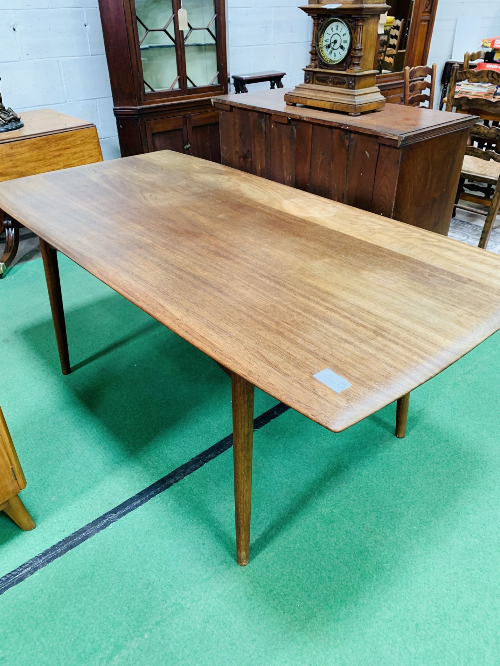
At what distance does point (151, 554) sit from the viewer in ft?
4.36

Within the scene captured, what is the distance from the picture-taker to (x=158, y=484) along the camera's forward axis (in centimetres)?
153

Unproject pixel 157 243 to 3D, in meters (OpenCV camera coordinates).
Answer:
(-0.26, -0.25, 1.33)

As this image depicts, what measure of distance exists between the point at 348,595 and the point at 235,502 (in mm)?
380

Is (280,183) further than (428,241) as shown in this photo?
Yes

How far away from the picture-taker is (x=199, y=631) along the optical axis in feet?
3.82

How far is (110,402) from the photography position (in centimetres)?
186

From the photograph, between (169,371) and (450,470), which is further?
(169,371)

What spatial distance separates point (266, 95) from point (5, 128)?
55.1 inches

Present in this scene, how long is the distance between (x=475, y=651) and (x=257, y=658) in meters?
0.51

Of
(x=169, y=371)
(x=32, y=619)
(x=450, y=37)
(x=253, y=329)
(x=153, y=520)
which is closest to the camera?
(x=253, y=329)

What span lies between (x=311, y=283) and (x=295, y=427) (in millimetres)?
779

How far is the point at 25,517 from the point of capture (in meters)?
1.38

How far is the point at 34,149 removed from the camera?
2566 millimetres

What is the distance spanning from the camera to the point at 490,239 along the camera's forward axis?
3193 millimetres

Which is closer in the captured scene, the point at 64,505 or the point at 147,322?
the point at 64,505

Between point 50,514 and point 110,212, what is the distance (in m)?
0.94

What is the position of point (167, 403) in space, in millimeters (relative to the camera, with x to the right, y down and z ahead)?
(-318, 271, 1852)

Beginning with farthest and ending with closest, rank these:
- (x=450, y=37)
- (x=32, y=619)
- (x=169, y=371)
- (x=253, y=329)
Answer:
(x=450, y=37), (x=169, y=371), (x=32, y=619), (x=253, y=329)

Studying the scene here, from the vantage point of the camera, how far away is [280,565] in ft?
4.30

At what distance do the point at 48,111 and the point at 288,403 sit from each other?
9.60 ft

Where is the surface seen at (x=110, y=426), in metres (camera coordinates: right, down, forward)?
(-0.50, 0.34, 1.75)

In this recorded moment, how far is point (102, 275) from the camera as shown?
116 centimetres
